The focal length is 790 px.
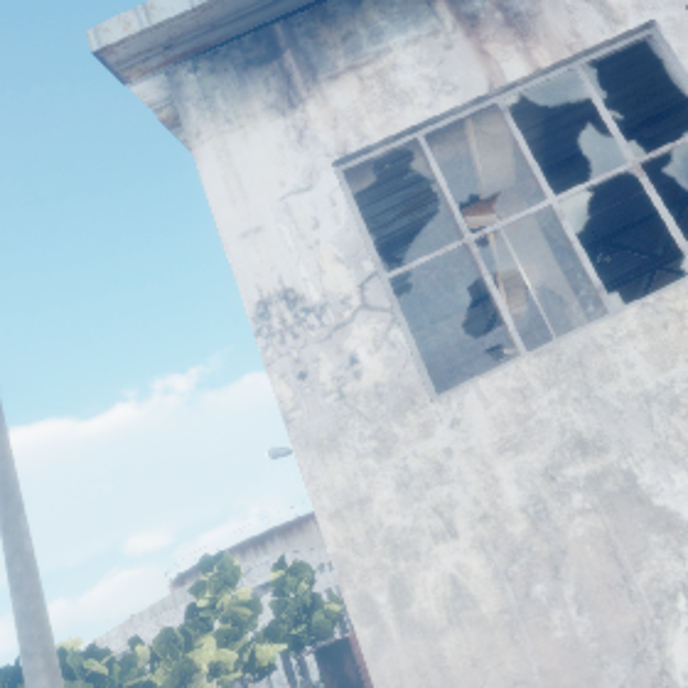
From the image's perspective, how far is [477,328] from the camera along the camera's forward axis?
25.4m

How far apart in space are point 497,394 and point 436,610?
1.80m

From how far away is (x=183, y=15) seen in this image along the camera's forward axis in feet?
26.1

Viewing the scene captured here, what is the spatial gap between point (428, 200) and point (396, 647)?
9.24 m

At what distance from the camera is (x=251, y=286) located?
25.9ft

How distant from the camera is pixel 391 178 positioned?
1316 centimetres

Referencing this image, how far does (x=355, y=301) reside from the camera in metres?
7.63

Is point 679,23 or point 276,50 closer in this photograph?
point 679,23

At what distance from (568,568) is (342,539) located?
6.28 feet

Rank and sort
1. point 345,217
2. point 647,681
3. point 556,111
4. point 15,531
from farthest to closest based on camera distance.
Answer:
point 556,111, point 15,531, point 345,217, point 647,681

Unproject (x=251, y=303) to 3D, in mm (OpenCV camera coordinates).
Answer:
(-855, -436, 7872)

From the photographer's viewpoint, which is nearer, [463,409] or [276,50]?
[463,409]

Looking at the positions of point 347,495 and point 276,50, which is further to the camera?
point 276,50

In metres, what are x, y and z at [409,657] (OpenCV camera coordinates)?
(0.58, 2.44, 6.94)

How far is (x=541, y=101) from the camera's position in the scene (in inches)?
496

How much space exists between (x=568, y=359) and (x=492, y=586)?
196 cm

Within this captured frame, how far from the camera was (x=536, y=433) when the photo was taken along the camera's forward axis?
22.9 ft

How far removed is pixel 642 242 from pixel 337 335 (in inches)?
762

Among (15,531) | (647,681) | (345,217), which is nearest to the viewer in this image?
(647,681)

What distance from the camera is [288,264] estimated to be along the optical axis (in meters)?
7.86

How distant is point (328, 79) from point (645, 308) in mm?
4056

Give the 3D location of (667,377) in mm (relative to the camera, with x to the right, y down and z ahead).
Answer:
(2854, 299, 6794)

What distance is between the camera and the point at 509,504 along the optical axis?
6946 millimetres
